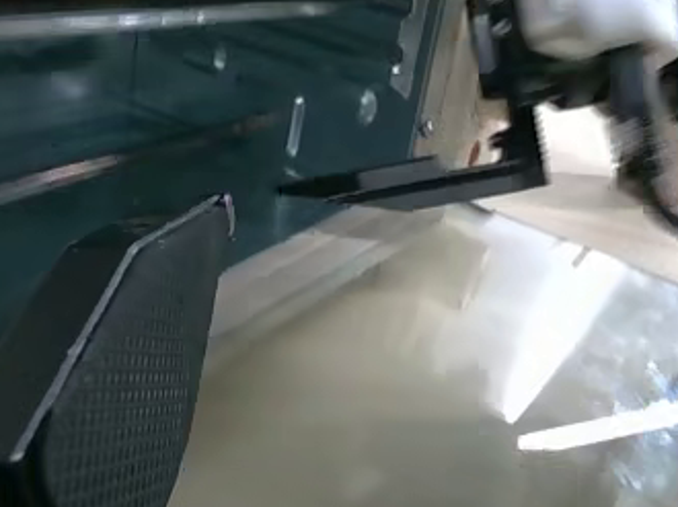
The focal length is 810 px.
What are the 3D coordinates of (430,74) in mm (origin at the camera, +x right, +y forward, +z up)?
(43, 374, 85)

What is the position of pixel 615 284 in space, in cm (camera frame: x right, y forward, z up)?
(14.0, 40.0, -1.6)

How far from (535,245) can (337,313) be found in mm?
137

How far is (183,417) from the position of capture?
0.089 m

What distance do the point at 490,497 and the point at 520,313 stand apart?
11.7 cm

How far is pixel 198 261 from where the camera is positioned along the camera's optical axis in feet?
0.305

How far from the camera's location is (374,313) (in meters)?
0.341

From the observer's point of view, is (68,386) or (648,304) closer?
(68,386)

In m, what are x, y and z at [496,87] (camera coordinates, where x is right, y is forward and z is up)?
(0.046, 0.232, 0.049)

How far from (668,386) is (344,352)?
0.137 meters

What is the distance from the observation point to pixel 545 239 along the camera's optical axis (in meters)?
0.431

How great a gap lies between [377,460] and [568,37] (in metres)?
0.150

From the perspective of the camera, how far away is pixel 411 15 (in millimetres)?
357

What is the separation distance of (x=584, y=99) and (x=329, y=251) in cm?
15.0

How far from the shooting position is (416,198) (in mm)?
276

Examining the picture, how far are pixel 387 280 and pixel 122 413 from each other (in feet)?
0.968

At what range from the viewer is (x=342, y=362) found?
1.016 ft

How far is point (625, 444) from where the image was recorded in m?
0.291

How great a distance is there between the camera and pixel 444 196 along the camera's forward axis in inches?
10.78

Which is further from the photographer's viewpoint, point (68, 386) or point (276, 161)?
point (276, 161)
